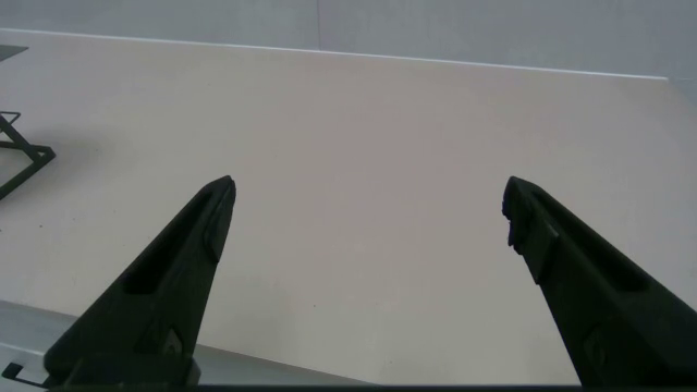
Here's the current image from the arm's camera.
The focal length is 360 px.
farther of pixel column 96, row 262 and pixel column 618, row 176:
pixel column 618, row 176
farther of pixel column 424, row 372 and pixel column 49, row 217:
pixel column 49, row 217
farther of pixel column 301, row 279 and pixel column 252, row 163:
pixel column 252, row 163
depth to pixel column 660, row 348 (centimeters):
6.1
